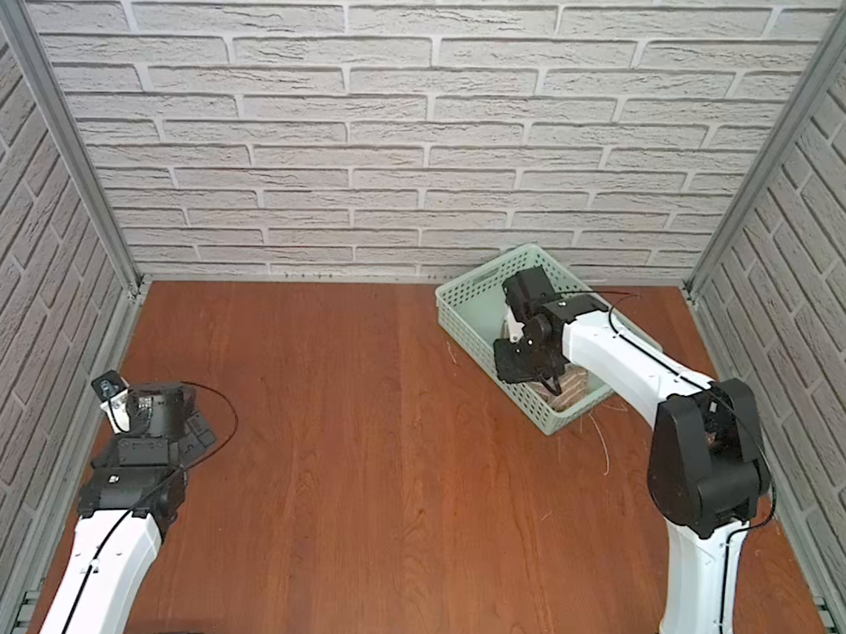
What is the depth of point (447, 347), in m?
1.13
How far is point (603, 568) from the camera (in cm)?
87.4
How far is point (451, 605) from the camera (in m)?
0.84
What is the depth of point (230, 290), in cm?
122.0
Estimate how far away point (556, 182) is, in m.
1.09
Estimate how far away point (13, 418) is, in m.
0.88
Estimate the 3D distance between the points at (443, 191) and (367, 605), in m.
0.72
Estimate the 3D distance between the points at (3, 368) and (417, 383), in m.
0.65
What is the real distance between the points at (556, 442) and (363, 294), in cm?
47.8
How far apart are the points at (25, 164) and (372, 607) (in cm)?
83.7
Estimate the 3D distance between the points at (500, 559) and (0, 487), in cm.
73.2
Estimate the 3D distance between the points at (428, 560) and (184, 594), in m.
0.35
